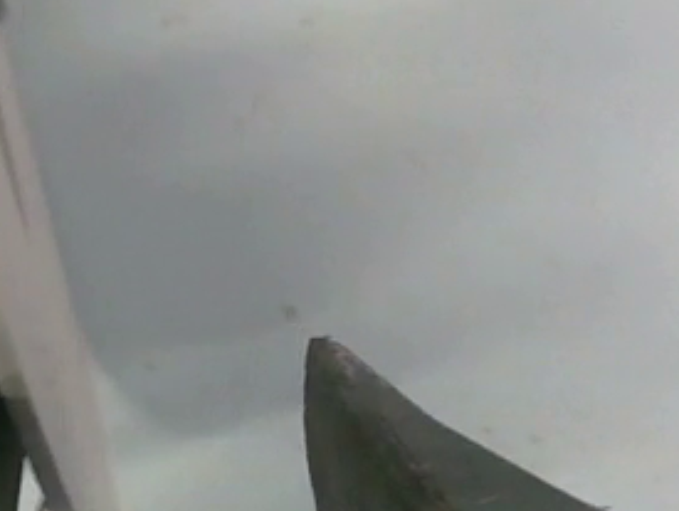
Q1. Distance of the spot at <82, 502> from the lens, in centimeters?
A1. 13.9 cm

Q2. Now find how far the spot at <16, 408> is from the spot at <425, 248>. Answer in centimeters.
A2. 21.3 cm

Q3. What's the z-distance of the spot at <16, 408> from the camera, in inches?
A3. 4.8 in

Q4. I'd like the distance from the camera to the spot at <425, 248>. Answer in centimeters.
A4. 32.1 cm

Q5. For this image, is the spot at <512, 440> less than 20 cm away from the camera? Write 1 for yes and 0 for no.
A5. 0

